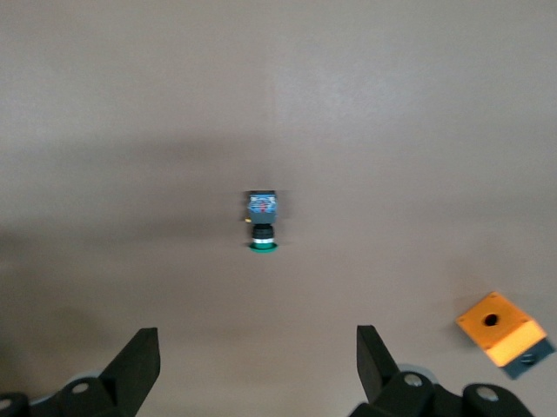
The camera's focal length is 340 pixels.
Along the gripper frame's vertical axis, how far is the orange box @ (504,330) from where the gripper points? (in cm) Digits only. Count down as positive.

13.3

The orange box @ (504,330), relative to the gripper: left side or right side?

right

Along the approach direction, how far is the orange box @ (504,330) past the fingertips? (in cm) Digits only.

26.4

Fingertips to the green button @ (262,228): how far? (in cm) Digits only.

27.8

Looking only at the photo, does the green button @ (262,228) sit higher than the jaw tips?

yes

